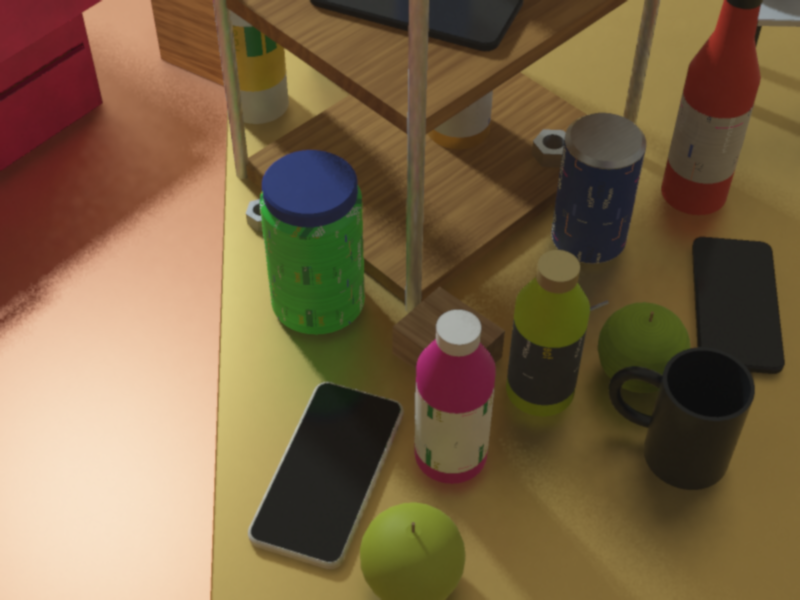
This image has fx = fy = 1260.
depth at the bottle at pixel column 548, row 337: 914 millimetres
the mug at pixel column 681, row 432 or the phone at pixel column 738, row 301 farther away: the phone
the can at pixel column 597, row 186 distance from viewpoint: 1018 millimetres
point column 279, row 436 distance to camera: 977 millimetres
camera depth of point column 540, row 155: 1143 millimetres
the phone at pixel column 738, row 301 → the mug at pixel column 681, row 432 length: 200 millimetres
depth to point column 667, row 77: 1255 millimetres
